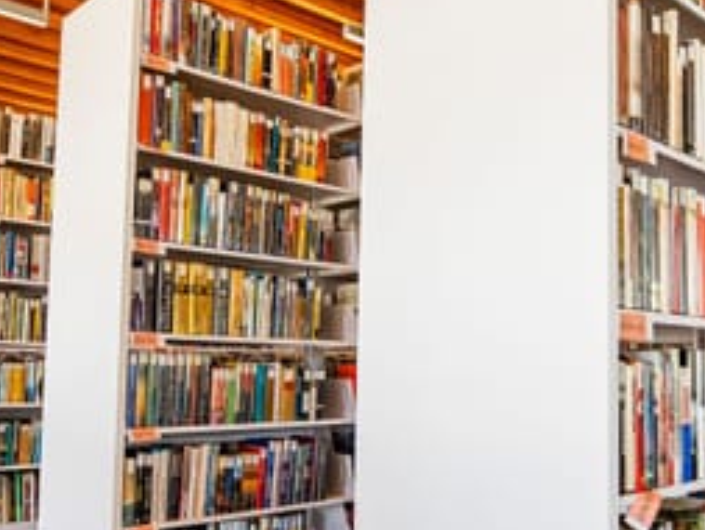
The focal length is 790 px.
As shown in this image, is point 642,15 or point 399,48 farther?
point 399,48

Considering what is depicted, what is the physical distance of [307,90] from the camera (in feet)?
13.1

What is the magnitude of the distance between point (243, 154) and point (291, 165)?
279mm

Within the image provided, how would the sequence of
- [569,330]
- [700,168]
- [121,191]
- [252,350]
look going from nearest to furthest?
[569,330], [700,168], [121,191], [252,350]

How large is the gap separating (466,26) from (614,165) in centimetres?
58

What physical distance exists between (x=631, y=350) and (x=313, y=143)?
2491 millimetres

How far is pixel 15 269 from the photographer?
5.12m

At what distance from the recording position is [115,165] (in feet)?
11.1

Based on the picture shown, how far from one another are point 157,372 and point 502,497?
199cm

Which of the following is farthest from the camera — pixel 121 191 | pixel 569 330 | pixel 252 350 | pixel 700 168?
pixel 252 350

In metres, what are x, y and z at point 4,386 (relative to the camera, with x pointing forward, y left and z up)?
(5.03, 2.15, -0.78)

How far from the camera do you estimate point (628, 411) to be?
156 centimetres

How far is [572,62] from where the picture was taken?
1.67 meters

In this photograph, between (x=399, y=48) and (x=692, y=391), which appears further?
(x=399, y=48)

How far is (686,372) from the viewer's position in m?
1.75

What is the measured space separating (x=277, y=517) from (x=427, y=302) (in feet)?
6.83

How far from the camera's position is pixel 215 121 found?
3637 millimetres

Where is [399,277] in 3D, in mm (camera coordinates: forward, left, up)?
(2042, -131, -40)

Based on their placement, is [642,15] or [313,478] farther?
[313,478]

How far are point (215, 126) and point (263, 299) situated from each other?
0.80 meters

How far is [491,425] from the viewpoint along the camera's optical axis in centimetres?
172

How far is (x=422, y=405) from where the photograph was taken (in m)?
1.91

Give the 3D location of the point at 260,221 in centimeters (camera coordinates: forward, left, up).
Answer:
(374, 41, 19)
